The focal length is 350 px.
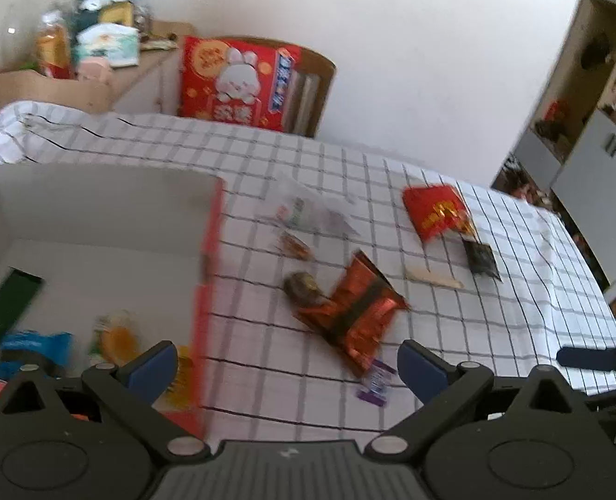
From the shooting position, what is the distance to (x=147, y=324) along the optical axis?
29.3 cm

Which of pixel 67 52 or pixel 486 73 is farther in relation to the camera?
pixel 486 73

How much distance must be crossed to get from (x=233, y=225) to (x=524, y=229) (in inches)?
20.65

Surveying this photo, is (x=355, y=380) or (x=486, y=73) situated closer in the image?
(x=355, y=380)

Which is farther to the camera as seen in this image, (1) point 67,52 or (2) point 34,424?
(1) point 67,52

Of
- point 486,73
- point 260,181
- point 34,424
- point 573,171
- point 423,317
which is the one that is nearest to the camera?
point 34,424

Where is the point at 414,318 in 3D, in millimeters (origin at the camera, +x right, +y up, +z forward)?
(120, -75, 372)

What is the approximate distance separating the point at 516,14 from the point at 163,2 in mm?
1178

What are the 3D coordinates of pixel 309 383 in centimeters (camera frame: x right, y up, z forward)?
(0.2, -11.9, 29.5)

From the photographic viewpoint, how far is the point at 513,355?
364 millimetres

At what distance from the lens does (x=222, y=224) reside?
40.4cm

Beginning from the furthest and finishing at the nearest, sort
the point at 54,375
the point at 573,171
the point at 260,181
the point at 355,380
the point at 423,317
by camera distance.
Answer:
1. the point at 573,171
2. the point at 260,181
3. the point at 423,317
4. the point at 355,380
5. the point at 54,375

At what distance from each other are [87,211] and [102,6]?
735 millimetres

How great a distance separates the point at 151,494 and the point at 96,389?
0.133 ft

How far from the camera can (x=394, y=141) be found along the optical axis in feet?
4.037

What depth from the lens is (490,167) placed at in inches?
51.00

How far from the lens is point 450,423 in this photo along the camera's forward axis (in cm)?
6.7

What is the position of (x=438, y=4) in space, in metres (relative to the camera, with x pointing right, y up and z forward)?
(0.428, 0.788, 0.850)

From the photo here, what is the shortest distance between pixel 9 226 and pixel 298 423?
38.6 centimetres

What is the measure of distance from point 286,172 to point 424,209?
0.206 metres

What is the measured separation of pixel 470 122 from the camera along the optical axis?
1.153m

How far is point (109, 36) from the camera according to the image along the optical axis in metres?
0.583

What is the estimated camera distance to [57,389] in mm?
68
